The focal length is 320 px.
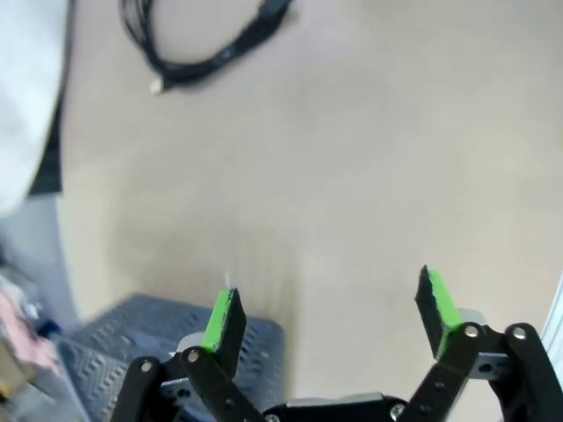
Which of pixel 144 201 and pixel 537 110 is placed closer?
pixel 537 110

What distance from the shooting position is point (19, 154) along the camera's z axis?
0.29 m

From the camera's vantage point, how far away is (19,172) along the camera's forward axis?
30.2 cm

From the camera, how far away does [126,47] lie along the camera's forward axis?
11.34 inches

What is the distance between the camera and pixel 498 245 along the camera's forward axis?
0.26 metres

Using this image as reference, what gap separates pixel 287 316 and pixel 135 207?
0.664 ft

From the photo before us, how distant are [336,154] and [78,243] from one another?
341mm

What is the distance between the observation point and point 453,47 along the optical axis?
0.23 meters

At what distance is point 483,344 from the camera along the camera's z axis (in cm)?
8.6

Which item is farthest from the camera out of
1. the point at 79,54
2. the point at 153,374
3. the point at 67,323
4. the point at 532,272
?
the point at 67,323

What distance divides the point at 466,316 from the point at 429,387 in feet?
0.14

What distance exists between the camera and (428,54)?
23.3 centimetres

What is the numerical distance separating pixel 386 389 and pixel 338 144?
10.74 inches

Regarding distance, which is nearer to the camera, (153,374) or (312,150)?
(153,374)

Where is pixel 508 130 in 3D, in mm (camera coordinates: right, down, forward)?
(206, -77, 231)

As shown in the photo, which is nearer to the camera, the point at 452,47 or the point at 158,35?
the point at 452,47

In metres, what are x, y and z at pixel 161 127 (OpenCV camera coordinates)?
(-0.123, -0.089, 0.299)

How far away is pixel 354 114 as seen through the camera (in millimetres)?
260

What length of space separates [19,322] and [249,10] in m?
2.30

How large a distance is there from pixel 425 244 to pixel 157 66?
12.11 inches

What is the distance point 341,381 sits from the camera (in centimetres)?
32.1

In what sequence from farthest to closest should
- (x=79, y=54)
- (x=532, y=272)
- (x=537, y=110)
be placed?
(x=79, y=54) > (x=532, y=272) > (x=537, y=110)

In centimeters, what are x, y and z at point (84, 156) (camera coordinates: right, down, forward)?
(-23.8, -7.2, 32.8)
